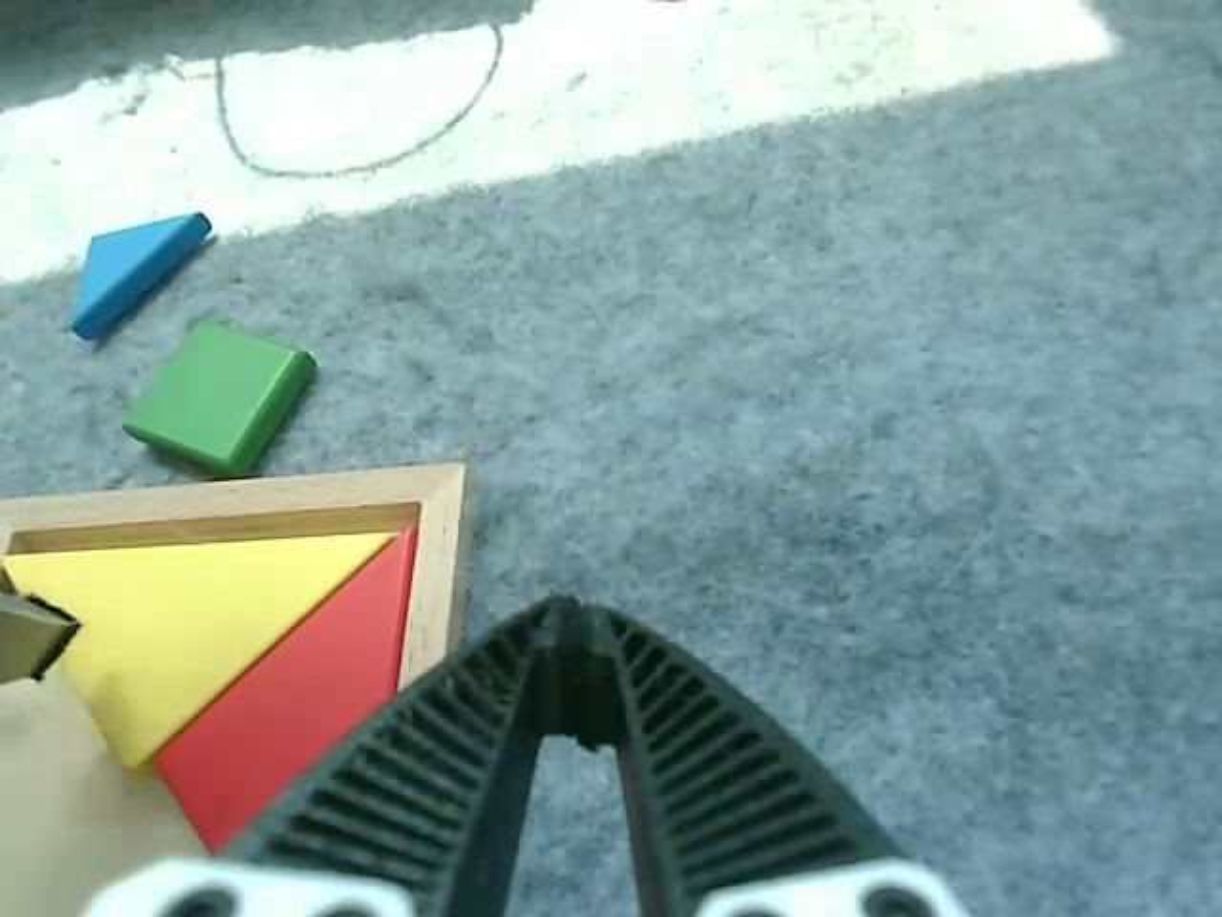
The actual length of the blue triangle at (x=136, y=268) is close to 4 cm.
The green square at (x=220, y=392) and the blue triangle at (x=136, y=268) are 6 cm apart.
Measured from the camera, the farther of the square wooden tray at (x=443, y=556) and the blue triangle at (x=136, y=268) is the blue triangle.
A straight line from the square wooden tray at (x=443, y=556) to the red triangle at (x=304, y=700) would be 4 cm long.
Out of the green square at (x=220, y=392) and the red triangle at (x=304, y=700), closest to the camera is the red triangle.
